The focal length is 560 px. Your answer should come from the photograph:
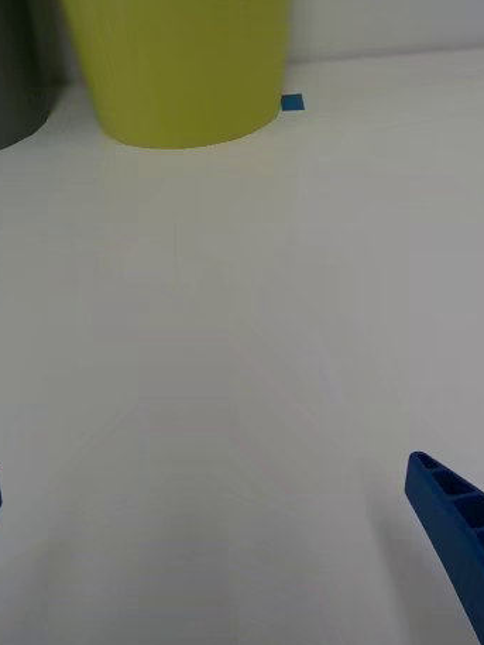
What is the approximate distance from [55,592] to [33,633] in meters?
0.013

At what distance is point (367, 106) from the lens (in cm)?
46.9

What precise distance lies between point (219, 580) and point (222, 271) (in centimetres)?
16.5

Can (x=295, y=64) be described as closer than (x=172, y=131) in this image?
No

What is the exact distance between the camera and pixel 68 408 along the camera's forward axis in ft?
0.752

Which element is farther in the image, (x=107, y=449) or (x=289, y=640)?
(x=107, y=449)

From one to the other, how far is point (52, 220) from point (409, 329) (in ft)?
0.747

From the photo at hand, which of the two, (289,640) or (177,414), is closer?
(289,640)

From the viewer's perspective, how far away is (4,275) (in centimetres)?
30.5

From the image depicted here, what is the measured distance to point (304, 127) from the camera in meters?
0.442

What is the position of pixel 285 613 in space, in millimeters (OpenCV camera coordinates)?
(13, 87, 167)

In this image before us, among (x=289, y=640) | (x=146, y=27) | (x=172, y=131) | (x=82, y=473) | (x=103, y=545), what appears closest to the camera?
(x=289, y=640)

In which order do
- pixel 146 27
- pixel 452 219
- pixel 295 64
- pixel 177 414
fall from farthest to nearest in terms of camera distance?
1. pixel 295 64
2. pixel 146 27
3. pixel 452 219
4. pixel 177 414

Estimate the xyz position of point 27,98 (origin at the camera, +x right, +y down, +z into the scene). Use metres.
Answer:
(-0.179, -0.188, 0.448)

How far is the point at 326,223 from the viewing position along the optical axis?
1.086 feet

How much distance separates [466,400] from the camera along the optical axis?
227 millimetres

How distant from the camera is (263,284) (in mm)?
290

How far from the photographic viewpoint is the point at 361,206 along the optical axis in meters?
0.345

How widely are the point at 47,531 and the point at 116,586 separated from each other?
3.3 cm

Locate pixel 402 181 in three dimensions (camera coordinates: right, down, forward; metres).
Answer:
(0.104, -0.092, 0.366)

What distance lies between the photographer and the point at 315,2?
0.522m
